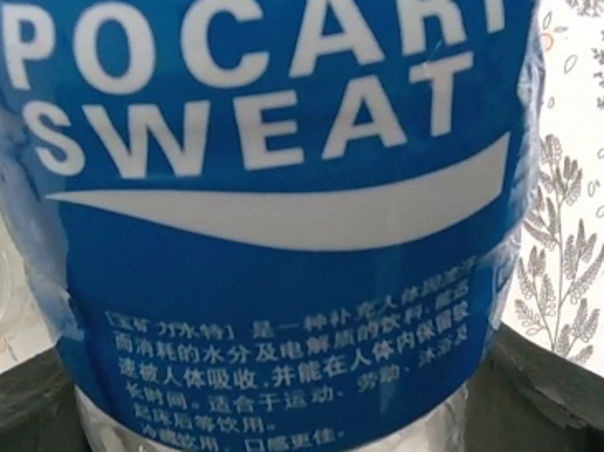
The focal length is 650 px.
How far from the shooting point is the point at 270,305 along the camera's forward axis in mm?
62

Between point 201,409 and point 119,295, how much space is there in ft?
0.048

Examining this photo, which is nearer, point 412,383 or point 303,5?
point 303,5

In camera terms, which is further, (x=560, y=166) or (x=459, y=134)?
(x=560, y=166)

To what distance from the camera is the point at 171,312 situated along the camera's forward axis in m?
0.063

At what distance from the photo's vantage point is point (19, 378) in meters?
0.092

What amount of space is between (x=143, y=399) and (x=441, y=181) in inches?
1.52

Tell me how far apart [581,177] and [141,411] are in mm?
250

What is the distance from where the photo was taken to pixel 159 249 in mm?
60

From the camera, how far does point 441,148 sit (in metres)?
0.061

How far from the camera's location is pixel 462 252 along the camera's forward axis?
0.222 feet

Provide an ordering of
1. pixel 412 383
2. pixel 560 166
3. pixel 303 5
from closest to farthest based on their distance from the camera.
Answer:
pixel 303 5 < pixel 412 383 < pixel 560 166

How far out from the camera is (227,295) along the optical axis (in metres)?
0.061

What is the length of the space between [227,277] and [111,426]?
3.6 centimetres

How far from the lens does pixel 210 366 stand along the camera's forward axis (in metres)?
0.065

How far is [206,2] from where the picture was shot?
0.168ft

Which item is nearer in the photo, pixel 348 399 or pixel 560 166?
pixel 348 399

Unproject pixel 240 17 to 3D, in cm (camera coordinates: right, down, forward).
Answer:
(-0.5, -1.7, 5.2)

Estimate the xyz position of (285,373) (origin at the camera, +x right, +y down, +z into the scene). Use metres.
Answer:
(-0.002, 0.015, 0.065)

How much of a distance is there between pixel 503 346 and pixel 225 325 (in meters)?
0.059

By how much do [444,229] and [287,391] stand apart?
0.023 m

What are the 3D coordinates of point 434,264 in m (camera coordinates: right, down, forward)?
(0.013, 0.004, 0.066)

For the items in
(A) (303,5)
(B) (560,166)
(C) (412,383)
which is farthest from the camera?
(B) (560,166)
